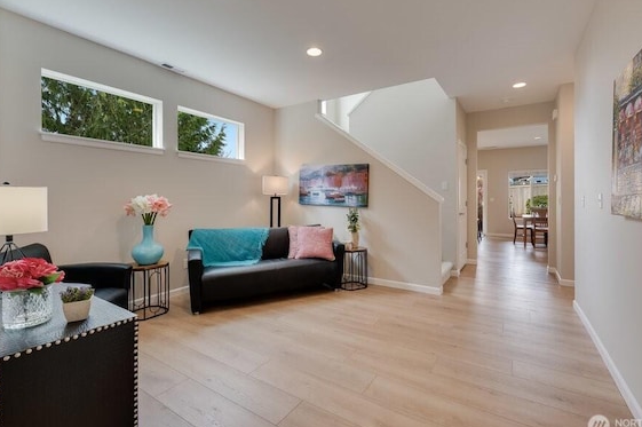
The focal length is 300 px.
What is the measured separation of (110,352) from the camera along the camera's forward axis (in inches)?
50.1

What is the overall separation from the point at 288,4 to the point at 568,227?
13.9ft

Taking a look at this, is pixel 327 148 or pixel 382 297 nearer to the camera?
pixel 382 297

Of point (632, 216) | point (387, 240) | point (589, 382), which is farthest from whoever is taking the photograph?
point (387, 240)

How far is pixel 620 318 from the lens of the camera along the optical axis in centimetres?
180

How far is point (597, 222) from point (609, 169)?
0.48 m

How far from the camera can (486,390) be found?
181 centimetres

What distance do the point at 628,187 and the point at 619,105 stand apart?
0.50m

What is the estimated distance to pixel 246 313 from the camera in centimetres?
316

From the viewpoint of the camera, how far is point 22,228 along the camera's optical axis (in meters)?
1.79

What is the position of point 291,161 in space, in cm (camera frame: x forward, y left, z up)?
(480, 46, 83)

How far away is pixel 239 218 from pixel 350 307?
2.18m

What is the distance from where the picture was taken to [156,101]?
3497 mm

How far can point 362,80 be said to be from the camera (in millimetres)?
3740

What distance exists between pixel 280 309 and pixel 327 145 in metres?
2.40

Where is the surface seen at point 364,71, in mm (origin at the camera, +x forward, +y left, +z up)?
(3469, -521, 1679)

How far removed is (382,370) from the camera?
206 cm

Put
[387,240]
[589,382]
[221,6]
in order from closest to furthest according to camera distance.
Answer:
[589,382], [221,6], [387,240]

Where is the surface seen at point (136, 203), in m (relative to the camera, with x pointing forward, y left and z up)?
(3.04, 1.80, 0.11)

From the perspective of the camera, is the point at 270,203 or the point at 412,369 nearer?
the point at 412,369

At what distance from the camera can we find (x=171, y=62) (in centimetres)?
334

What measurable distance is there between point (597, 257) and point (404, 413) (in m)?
1.92

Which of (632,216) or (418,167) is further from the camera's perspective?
(418,167)
